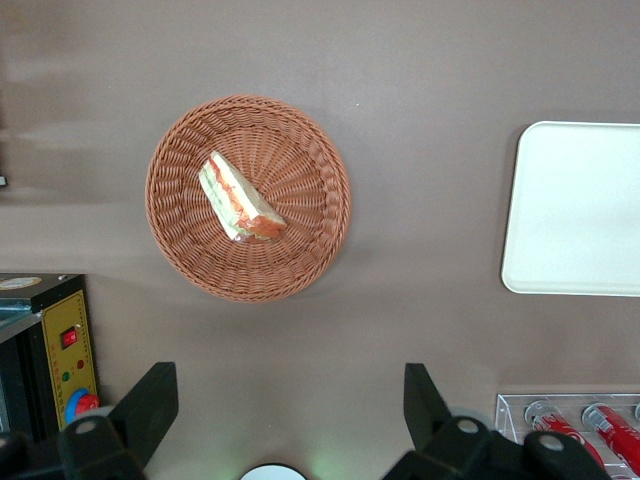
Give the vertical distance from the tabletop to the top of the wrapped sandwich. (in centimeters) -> About 12.6 cm
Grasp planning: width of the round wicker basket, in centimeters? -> About 28.9 cm
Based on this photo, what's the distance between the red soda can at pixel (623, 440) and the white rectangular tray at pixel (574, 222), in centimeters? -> About 33.9 cm
